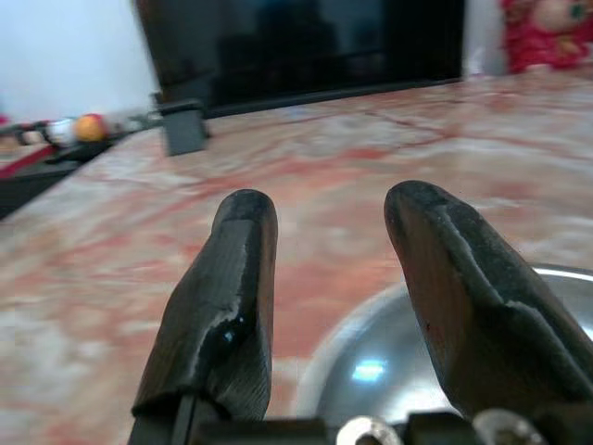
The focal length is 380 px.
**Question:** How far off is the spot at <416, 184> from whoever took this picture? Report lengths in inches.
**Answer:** approximately 3.7 in

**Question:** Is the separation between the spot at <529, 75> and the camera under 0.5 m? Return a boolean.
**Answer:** false

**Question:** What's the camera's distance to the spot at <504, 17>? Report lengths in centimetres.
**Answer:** approximately 127.1 cm

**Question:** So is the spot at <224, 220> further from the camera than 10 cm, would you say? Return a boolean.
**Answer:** false

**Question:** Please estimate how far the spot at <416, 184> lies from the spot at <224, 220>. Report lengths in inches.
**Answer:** approximately 1.9 in

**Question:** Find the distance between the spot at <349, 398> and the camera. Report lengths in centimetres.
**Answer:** approximately 15.0 cm

